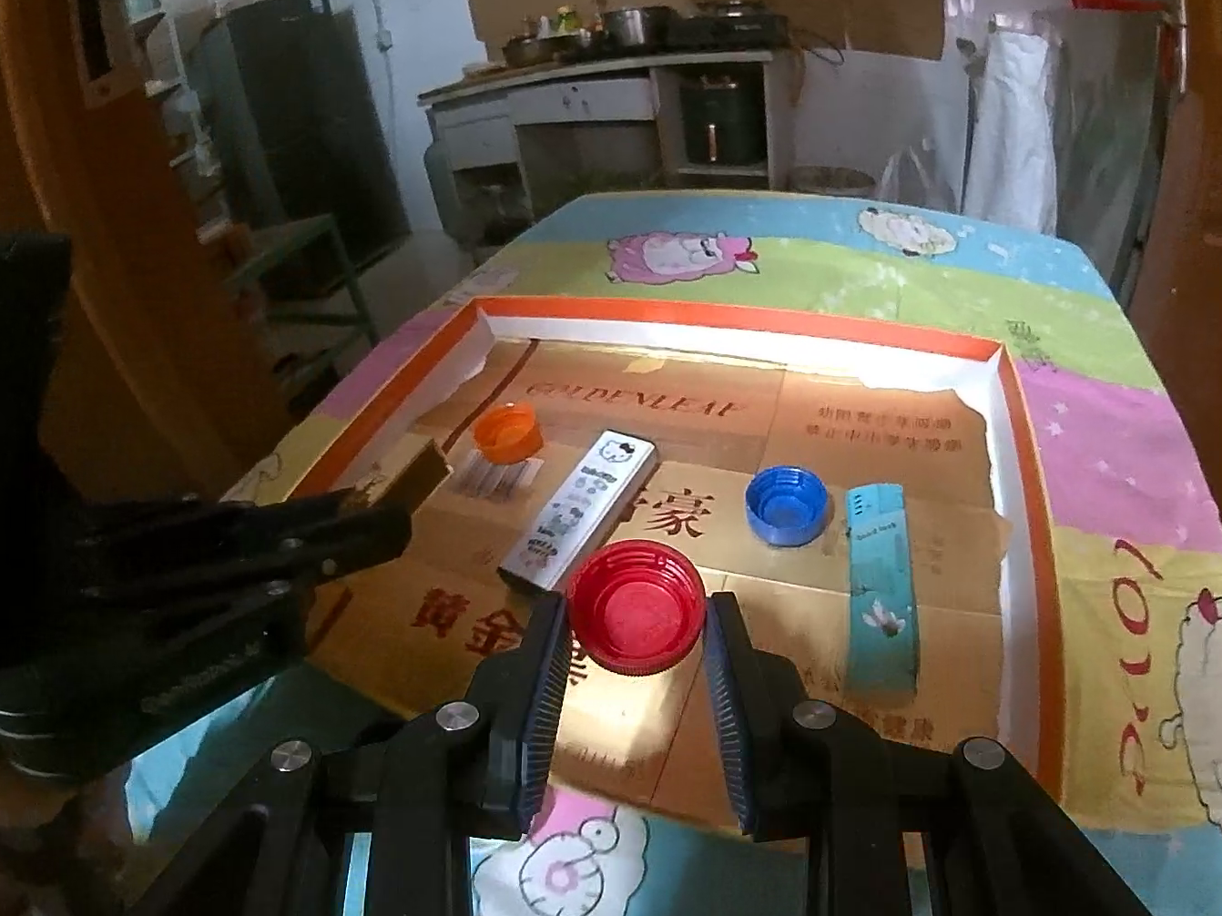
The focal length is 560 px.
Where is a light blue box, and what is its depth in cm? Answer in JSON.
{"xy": [880, 586], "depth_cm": 16.9}
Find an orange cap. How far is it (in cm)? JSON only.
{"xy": [508, 432], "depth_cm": 25.1}
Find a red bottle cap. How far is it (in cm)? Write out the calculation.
Location: (638, 606)
Endpoints: (630, 539), (645, 676)
Size in the image = √((645 − 630)² + (676 − 539)²) = 138 px
True size ≈ 3.1 cm
Distance = focal length × true size ÷ size in the image = 560 × 3.1 ÷ 138 = 12.6 cm
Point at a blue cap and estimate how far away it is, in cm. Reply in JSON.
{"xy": [786, 506], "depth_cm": 20.7}
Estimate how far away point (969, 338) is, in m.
0.23
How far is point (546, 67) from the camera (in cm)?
136.5
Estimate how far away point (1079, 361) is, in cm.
26.6
